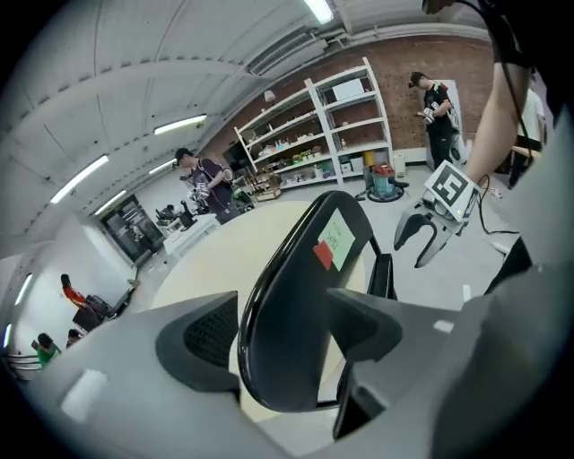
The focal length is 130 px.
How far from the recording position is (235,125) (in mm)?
3543

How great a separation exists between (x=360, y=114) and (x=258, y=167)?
2937 millimetres

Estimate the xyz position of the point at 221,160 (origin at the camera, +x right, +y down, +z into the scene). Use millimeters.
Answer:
(-2473, -2710, 4815)

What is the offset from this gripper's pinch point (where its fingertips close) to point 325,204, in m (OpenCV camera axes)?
(0.060, -0.090, 0.100)

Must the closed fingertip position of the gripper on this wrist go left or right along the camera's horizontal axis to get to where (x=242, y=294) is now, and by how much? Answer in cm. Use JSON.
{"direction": "left", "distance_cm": 12.7}

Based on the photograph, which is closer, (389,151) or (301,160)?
(389,151)

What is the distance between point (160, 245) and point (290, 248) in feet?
23.952

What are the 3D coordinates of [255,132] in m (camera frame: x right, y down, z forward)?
(-0.793, -2.741, 3.369)

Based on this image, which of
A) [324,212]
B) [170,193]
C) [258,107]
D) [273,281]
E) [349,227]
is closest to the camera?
[273,281]

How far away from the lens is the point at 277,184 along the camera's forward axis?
3530 millimetres

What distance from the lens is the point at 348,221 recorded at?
0.254m

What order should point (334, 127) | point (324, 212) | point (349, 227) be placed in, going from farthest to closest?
point (334, 127)
point (349, 227)
point (324, 212)

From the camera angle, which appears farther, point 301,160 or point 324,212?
point 301,160

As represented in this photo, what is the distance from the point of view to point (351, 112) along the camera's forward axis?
6.876 feet

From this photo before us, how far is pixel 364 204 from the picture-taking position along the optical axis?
1734mm

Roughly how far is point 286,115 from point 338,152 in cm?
168.9

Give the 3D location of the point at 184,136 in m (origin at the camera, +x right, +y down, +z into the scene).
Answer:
(-3.466, -3.204, 3.585)

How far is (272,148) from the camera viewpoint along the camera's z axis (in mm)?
3049

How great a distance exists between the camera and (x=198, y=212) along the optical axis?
385.0cm

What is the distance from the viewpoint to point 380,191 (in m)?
1.629

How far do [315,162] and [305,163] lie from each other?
341 millimetres

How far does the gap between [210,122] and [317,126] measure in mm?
3878

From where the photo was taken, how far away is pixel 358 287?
0.252 meters

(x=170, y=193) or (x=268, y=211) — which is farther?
(x=170, y=193)

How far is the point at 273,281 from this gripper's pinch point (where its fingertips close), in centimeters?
2.5

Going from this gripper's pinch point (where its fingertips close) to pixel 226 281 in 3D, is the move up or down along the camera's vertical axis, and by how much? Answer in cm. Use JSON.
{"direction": "down", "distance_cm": 13.6}

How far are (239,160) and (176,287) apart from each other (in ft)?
13.936
